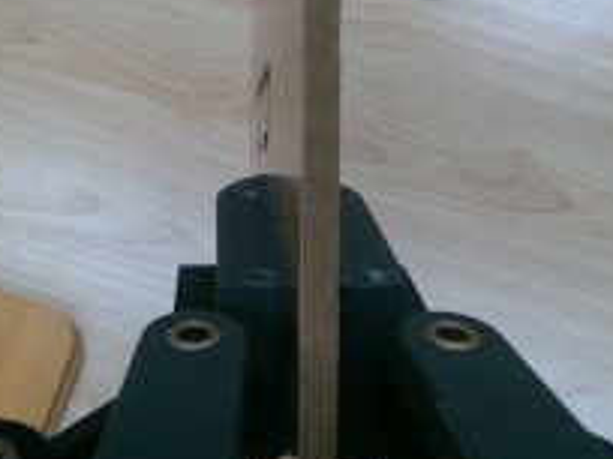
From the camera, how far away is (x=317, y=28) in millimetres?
72

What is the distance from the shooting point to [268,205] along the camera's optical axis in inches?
4.37

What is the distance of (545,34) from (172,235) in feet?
0.568

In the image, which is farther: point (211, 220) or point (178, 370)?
point (211, 220)

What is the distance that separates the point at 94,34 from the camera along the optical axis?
27.8cm

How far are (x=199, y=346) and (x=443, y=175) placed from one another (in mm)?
192

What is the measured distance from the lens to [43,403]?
210mm

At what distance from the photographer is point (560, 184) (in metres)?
0.251

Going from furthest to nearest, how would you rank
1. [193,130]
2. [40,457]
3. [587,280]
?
[193,130] → [587,280] → [40,457]

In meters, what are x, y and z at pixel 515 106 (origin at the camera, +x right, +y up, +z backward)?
(0.080, 0.048, -0.263)

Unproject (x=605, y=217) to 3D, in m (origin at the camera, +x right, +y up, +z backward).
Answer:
(0.105, 0.005, -0.246)

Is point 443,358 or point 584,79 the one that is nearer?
point 443,358

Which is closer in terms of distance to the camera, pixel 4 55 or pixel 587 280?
pixel 587 280

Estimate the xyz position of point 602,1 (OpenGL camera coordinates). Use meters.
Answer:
(0.122, 0.096, -0.283)

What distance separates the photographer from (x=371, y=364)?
8.3 cm

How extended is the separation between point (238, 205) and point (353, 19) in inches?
7.53

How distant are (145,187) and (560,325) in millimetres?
155

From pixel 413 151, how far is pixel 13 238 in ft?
0.516

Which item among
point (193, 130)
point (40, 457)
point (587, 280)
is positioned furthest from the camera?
point (193, 130)

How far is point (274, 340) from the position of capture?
0.273ft

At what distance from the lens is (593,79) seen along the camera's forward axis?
268mm

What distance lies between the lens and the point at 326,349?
7.4 cm

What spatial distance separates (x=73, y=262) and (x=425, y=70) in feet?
0.521
